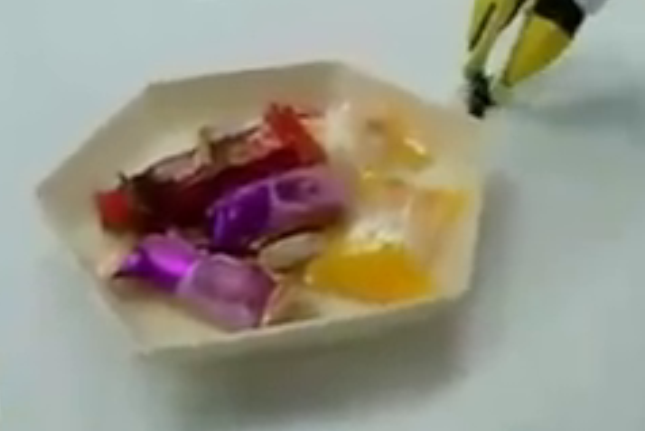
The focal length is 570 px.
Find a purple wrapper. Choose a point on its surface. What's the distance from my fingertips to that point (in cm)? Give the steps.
Where the fingertips would meet: pixel (306, 373), depth ≈ 12.4 cm
Purple wrapper: pixel (269, 210), depth ≈ 24.8 cm
Ahead = object depth - fingertip depth = 24.8 - 12.4 = 12.4 cm
Right of the fingertips ≈ -1.8 cm
Down from the fingertips ≈ -2.5 cm
Distance = sqrt(ahead^2 + right^2 + down^2) = sqrt(12.4^2 + (-1.8)^2 + (-2.5)^2) = 12.8 cm
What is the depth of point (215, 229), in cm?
24.4
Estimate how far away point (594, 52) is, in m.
0.441
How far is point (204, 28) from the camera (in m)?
0.500
